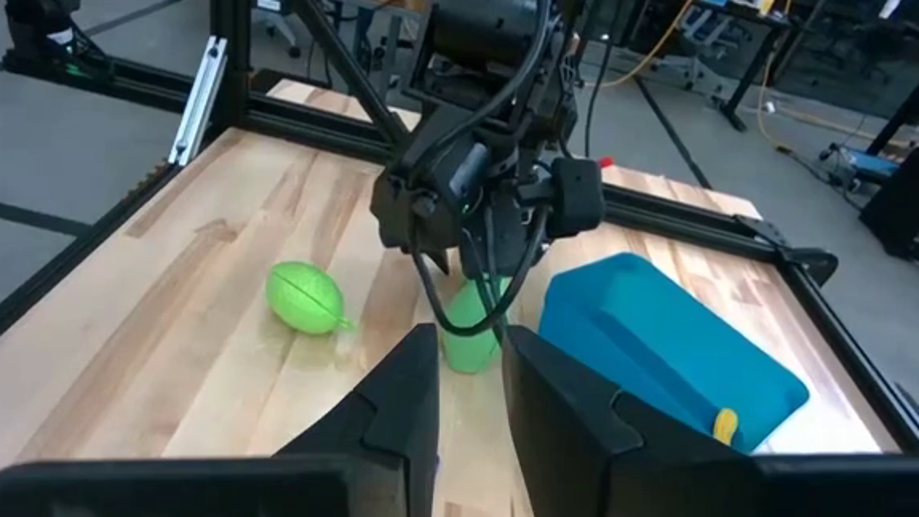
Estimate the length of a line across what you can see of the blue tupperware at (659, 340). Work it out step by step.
True size ≈ 20.5 cm
Opposite edges: (558, 276), (783, 419)
Size in pixels = √((783 − 558)² + (419 − 276)²) = 267 px
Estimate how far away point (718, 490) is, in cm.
4.4
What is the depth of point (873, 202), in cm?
321.4
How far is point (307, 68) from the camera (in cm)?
307.8
